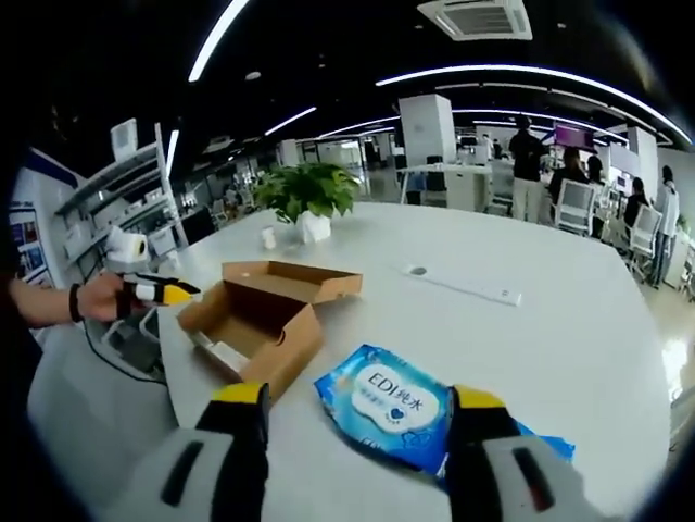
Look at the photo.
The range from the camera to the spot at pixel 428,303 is 43.3 cm.
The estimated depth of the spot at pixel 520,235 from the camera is 64.0 cm.
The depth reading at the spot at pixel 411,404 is 22.8 cm.
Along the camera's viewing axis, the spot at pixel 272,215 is 148.3 cm out.
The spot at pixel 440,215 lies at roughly 90.1 cm from the camera.
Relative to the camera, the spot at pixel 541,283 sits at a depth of 40.9 cm.
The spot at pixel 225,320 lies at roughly 48.2 cm from the camera.
